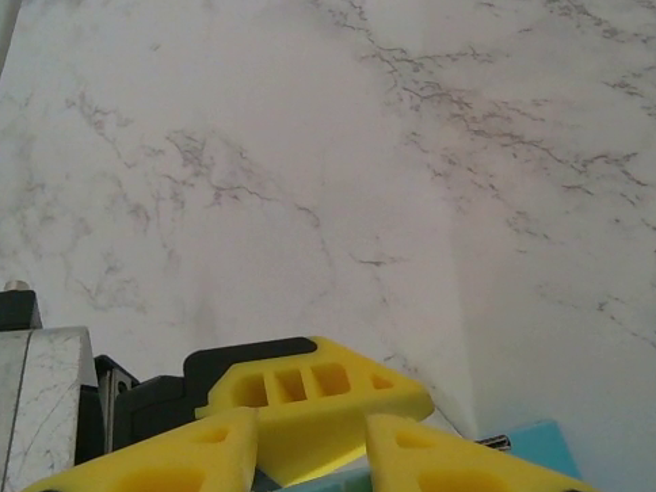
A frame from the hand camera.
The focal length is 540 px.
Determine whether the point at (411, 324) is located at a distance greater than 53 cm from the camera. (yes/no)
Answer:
No
